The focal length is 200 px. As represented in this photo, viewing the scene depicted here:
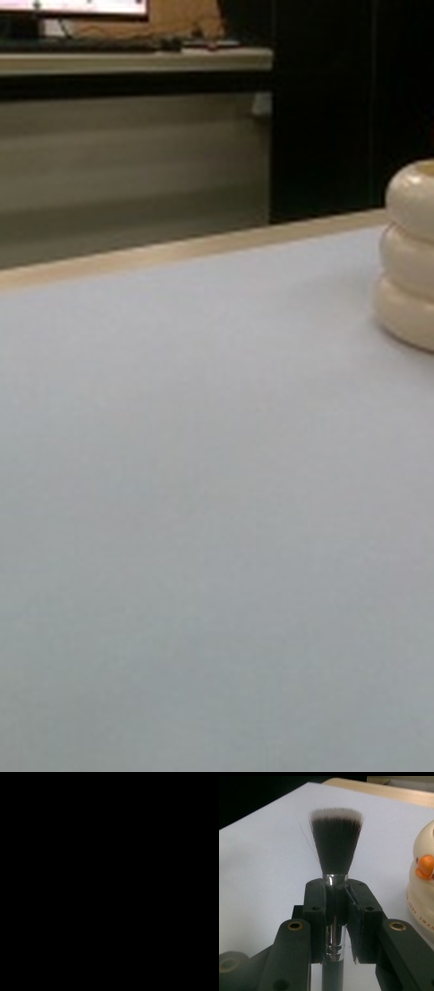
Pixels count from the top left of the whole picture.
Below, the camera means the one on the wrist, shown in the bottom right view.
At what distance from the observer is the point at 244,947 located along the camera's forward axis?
0.779 ft

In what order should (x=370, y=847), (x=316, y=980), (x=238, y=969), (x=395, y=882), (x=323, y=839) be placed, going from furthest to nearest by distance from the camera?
(x=370, y=847) → (x=395, y=882) → (x=316, y=980) → (x=323, y=839) → (x=238, y=969)

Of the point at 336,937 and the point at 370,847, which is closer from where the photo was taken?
the point at 336,937

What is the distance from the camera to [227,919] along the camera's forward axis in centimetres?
27.4

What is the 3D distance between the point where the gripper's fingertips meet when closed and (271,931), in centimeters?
16.3

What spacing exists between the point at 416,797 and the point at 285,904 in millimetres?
396

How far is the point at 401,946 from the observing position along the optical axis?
0.057 meters

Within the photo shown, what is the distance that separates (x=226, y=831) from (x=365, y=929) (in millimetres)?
505

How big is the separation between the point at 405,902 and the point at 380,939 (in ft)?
0.634

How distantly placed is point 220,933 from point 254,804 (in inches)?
41.34

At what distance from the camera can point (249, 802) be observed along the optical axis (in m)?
1.093

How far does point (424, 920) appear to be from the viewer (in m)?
0.202

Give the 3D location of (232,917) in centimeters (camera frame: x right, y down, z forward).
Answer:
(-13.5, 5.0, 27.5)

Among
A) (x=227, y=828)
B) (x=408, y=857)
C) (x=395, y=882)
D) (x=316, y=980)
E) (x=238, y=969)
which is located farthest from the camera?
(x=227, y=828)

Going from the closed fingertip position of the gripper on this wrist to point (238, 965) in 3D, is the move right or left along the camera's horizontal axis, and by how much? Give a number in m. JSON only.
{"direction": "left", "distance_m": 0.028}

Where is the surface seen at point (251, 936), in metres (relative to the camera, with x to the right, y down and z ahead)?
(-0.097, 0.069, 0.247)

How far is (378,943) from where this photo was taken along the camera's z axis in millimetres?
72

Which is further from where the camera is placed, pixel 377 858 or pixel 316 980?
pixel 377 858

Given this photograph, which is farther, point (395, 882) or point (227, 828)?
point (227, 828)

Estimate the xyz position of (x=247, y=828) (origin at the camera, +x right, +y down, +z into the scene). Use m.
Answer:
(-0.194, -0.135, 0.467)

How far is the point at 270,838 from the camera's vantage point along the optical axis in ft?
1.350

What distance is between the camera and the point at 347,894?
0.277 ft

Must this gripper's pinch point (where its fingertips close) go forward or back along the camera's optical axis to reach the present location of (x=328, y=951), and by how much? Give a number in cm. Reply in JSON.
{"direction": "back", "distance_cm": 2.4}

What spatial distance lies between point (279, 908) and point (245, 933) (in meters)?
0.055

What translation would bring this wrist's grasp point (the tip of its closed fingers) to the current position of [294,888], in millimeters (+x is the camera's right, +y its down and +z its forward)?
(-52, 1, 182)

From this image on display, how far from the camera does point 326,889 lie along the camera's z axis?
85mm

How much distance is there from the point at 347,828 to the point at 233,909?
0.263 m
